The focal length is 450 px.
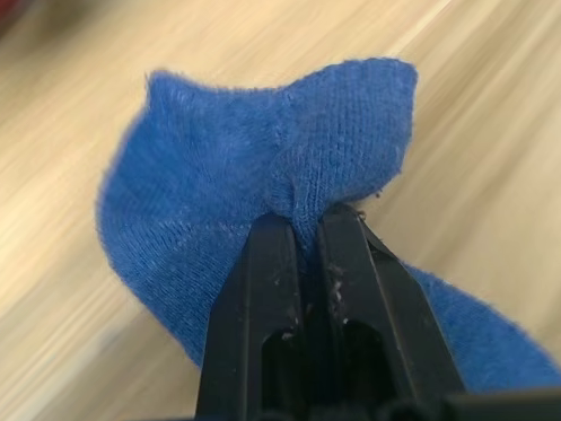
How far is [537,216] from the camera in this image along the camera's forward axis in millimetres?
142

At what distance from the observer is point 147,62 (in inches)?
6.65

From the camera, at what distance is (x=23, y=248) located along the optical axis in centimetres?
13.8

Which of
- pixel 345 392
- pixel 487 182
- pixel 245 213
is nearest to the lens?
pixel 345 392

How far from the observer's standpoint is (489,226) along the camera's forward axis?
14.0cm

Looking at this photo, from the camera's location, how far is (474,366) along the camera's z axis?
0.269 ft

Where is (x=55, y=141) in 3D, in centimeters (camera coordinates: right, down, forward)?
(-7.8, -2.4, 15.4)

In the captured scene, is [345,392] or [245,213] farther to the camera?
[245,213]

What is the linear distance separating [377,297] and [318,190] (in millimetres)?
32

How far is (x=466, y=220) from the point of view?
141 millimetres

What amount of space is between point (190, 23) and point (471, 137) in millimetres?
115

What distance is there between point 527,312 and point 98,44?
0.575ft

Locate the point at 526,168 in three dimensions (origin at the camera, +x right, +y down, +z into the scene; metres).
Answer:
(0.082, -0.014, 0.150)

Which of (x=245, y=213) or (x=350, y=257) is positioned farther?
(x=245, y=213)

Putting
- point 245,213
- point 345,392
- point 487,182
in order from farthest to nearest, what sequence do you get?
1. point 487,182
2. point 245,213
3. point 345,392

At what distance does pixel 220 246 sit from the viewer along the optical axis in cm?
10.4

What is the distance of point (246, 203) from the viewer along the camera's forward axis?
0.351ft

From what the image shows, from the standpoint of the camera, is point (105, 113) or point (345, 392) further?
point (105, 113)

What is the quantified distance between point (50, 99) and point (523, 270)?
169 millimetres

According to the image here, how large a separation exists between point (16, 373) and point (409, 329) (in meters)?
0.112

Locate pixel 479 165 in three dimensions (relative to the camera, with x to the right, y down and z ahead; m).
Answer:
(0.066, -0.015, 0.149)

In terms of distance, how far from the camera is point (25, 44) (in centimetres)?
16.8

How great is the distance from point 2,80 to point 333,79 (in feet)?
0.424
